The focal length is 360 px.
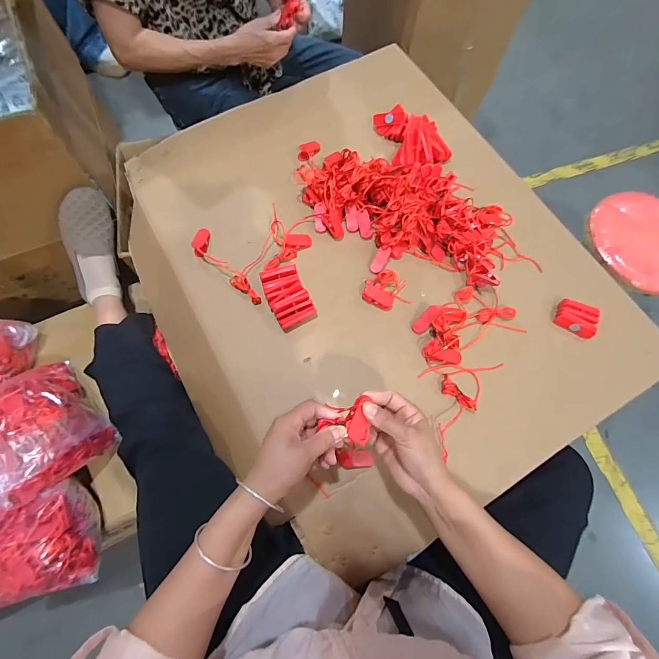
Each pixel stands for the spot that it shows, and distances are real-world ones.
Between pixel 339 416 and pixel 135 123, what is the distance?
1438 mm

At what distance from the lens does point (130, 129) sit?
1298 millimetres

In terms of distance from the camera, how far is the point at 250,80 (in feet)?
2.743

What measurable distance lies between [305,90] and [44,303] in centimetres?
88.7

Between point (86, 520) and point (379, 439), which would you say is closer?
point (379, 439)

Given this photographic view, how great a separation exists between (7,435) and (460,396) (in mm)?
676

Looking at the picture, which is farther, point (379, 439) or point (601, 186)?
point (601, 186)

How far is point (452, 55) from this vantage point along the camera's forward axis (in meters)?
0.907

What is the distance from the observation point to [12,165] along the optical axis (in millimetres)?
631

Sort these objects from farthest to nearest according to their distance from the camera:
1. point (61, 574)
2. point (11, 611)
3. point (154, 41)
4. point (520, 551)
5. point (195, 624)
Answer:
1. point (11, 611)
2. point (154, 41)
3. point (61, 574)
4. point (520, 551)
5. point (195, 624)

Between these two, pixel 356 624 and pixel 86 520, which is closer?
pixel 356 624

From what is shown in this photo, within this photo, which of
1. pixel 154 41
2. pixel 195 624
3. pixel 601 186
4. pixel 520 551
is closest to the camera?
pixel 195 624

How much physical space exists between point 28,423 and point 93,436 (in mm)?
101

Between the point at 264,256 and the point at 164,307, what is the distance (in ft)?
0.636

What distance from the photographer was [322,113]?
27.94 inches

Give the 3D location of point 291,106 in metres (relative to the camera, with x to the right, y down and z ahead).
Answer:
(-0.074, -0.433, 0.702)

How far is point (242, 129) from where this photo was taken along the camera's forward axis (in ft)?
2.214

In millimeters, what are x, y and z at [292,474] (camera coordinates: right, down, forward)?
(-36, 144, 360)

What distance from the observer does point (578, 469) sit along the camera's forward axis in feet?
1.768

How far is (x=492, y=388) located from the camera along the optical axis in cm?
65.3

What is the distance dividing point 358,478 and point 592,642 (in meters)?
0.274

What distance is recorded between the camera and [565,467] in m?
0.533

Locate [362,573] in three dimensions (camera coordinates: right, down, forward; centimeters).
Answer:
(4.5, 32.5, 48.2)
